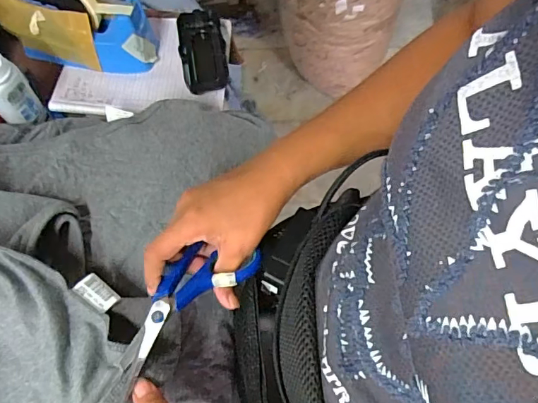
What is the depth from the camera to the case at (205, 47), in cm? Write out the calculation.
Opposite edges: (194, 11), (211, 92)
Actual size across the view: about 10.1 cm
Apparent size = sqrt((211 - 194)^2 + (92 - 11)^2) = 83 px
Focal length: about 440 px
Distance from the camera = focal length * actual size / apparent size = 440 * 10.1 / 83 = 53.5 cm
